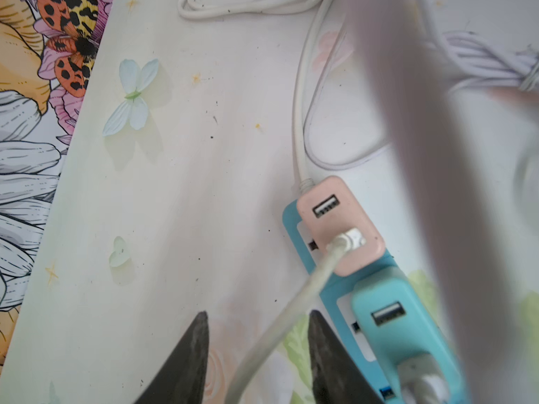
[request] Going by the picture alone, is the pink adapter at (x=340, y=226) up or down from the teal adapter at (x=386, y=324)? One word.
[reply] Up
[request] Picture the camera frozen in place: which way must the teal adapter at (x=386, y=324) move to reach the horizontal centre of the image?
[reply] Left
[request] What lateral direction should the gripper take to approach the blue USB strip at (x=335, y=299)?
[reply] Right
